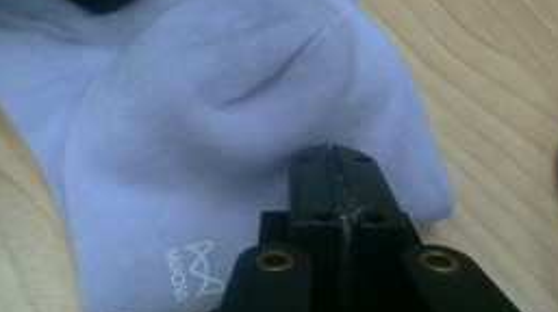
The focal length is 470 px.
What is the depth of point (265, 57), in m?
0.089
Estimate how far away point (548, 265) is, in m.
0.116
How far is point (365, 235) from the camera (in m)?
0.074
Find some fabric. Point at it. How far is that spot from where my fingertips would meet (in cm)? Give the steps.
Where the fingertips would meet: pixel (318, 193), depth: about 11.2 cm
Fabric: pixel (166, 96), depth: about 8.6 cm
Forward = object depth - fingertip depth = 8.6 - 11.2 = -2.6 cm
Right of the fingertips: about -3.0 cm
Down from the fingertips: about -1.9 cm
Distance = sqrt(forward^2 + right^2 + down^2) = sqrt((-2.6)^2 + (-3.0)^2 + (-1.9)^2) = 4.4 cm
